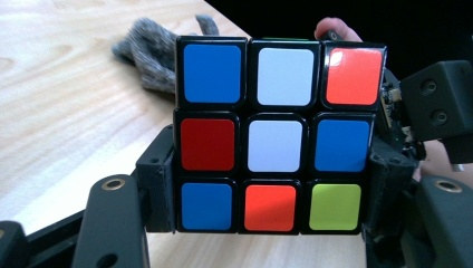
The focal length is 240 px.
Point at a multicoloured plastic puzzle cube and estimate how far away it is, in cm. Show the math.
Position in the image: (278, 96)
Opposite edges: (174, 132), (371, 141)
Apparent span = √((371 - 174)² + (141 - 132)²) = 197 px
Real span ≈ 6.2 cm
Depth = focal length · real span / apparent span = 240 · 6.2 / 197 = 7.6 cm
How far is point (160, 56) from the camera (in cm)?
23.5
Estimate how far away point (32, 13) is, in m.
0.227
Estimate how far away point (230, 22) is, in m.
0.478
